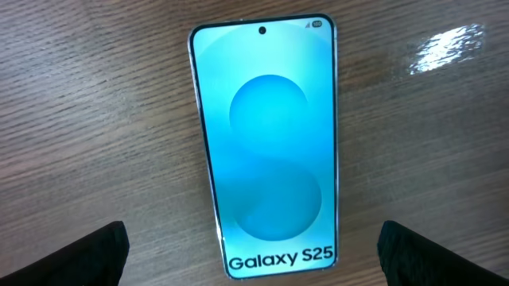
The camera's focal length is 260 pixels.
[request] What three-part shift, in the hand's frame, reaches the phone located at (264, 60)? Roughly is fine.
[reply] right 0.01m, up 0.05m and forward 0.06m
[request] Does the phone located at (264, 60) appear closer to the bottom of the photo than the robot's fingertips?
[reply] no
